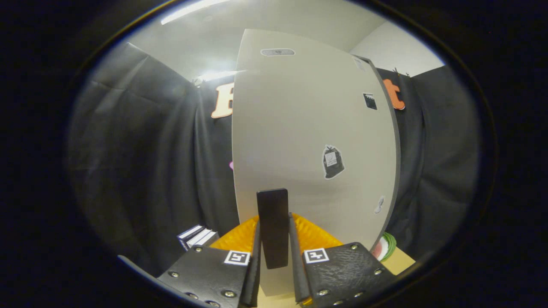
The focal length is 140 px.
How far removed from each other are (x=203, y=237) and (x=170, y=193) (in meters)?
0.341

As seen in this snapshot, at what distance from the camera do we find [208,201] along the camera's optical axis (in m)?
0.721

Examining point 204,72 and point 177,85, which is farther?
point 204,72

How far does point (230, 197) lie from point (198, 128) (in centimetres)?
52.2

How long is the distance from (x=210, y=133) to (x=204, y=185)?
35.9 centimetres

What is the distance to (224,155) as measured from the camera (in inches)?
30.55

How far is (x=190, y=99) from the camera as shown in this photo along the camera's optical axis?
0.741m

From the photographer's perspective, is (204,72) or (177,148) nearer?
(177,148)

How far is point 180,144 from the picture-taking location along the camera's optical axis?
0.659 meters

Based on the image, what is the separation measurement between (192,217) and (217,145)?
1.688ft

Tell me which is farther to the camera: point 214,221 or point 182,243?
point 214,221

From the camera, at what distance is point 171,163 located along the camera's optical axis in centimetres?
59.3

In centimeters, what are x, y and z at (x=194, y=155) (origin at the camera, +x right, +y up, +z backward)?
(-49.5, 2.5, -73.7)

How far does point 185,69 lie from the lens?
2.542 ft

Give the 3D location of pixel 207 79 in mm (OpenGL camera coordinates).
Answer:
(-574, 754, -863)

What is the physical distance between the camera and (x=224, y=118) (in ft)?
2.642

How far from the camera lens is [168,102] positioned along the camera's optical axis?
1.837 feet
